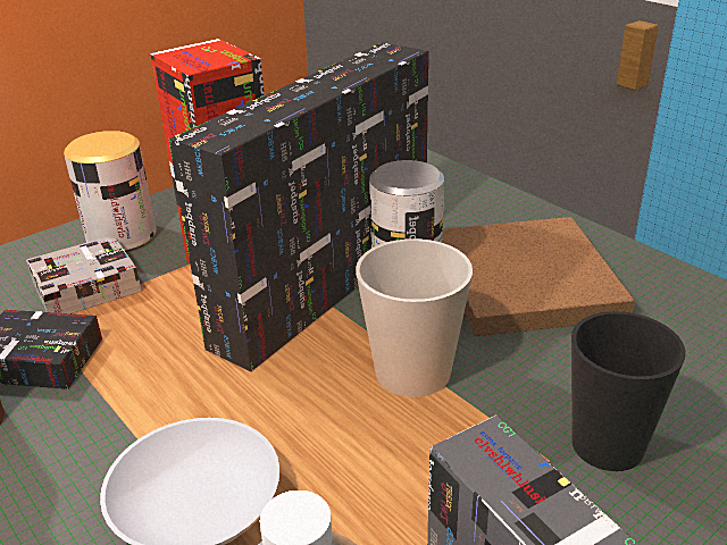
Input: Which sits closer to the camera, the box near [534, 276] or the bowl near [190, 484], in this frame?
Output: the bowl
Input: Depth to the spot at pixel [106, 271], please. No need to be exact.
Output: 75 cm
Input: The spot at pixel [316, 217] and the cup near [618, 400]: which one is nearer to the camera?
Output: the cup near [618, 400]
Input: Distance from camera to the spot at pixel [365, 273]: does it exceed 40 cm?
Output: yes
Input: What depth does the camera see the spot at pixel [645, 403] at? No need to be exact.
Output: 51 cm
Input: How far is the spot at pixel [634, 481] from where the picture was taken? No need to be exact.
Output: 55 cm
